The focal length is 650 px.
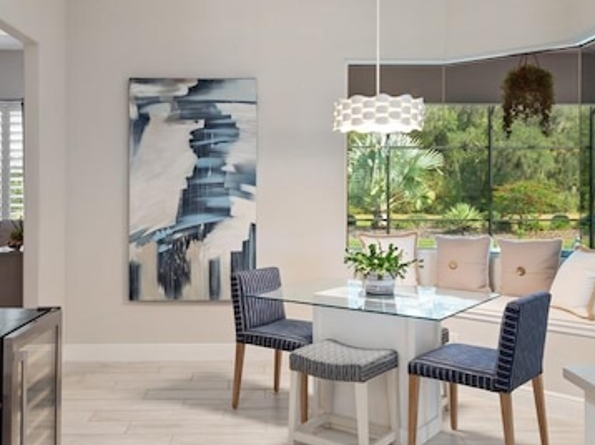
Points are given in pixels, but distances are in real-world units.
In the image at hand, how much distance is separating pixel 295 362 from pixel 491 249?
232cm

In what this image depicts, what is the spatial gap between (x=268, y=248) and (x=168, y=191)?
0.88 metres

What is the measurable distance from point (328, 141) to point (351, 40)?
81 cm

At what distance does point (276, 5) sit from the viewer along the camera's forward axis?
16.4ft

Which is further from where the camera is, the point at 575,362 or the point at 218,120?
the point at 218,120

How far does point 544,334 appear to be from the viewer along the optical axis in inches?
130

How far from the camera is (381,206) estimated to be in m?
5.22

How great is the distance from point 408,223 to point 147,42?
249 centimetres

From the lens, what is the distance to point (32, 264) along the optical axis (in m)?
4.43

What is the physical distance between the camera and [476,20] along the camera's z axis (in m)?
4.93

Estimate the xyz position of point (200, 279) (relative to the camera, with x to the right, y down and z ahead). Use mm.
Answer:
(-750, 436, 5032)

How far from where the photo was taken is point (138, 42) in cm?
496

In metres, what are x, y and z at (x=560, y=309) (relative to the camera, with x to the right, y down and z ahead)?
(1.69, 0.56, 4.29)

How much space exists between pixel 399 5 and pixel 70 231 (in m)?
3.11

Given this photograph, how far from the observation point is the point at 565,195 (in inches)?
189

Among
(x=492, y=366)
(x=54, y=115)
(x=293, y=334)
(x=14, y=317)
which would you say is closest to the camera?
(x=14, y=317)

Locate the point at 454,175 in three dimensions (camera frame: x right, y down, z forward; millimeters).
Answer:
(1228, -376, 5141)

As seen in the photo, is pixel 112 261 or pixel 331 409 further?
pixel 112 261

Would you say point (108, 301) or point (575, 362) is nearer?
point (575, 362)

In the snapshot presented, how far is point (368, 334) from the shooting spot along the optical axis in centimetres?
360

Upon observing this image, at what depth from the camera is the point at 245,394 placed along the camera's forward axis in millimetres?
4324

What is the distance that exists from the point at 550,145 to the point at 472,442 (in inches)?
92.9

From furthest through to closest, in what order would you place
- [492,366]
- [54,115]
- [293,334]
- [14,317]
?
1. [54,115]
2. [293,334]
3. [492,366]
4. [14,317]
